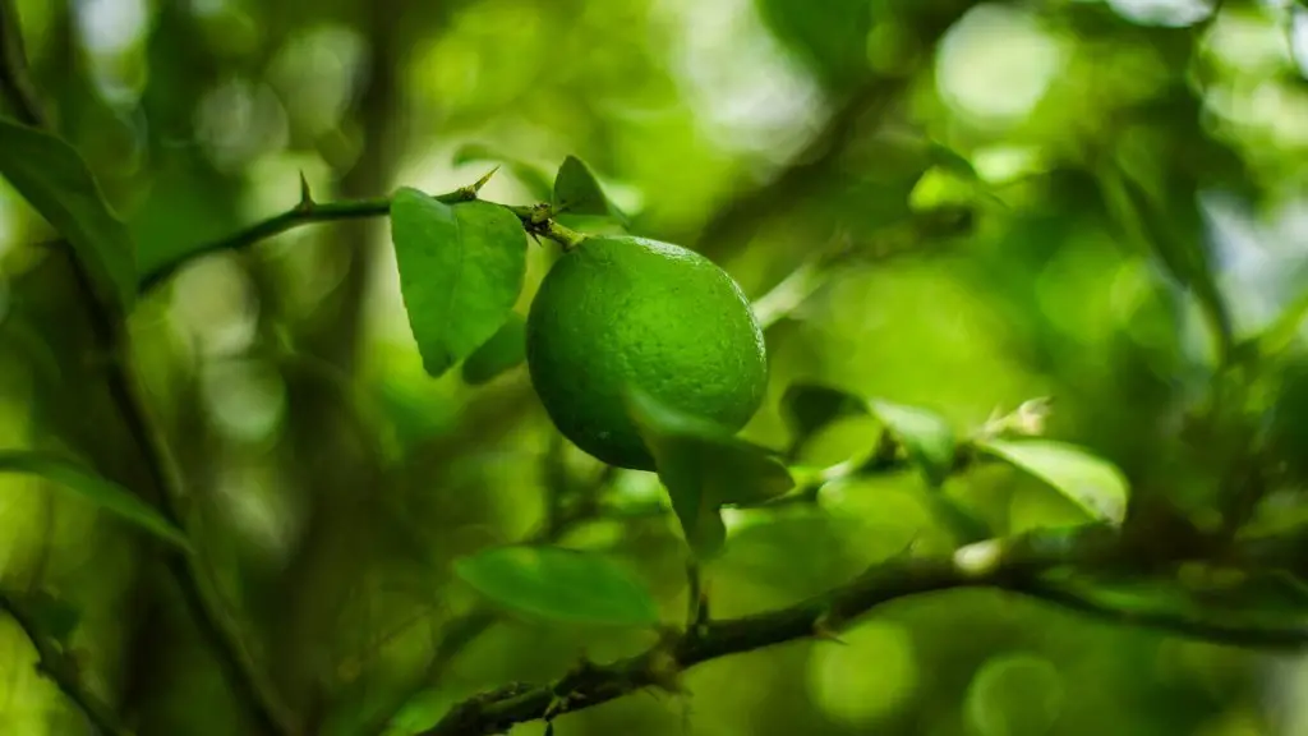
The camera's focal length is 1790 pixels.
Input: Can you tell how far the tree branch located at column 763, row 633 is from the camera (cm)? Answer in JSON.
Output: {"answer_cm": 35.8}
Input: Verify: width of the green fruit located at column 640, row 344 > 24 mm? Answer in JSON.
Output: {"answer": true}
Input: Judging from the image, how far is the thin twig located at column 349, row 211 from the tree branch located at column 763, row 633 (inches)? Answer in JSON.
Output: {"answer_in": 4.6}
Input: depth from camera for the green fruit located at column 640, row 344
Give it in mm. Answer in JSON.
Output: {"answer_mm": 343}
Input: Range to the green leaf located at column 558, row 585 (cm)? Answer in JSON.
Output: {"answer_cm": 38.1}
